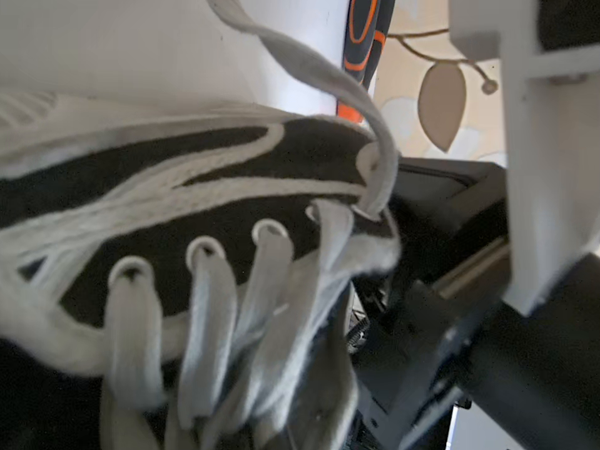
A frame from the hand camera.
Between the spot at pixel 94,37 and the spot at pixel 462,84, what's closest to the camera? Pretty sure it's the spot at pixel 94,37.
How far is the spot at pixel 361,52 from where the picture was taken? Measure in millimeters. 329 mm, roughly.
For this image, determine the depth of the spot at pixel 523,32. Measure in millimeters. 98 mm from the camera.
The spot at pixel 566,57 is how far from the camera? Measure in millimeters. The camera is 94 mm from the spot at pixel 566,57.
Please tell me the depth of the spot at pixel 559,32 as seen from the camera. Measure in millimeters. About 93 mm from the camera.
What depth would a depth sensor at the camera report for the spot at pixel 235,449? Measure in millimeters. 82 mm from the camera.
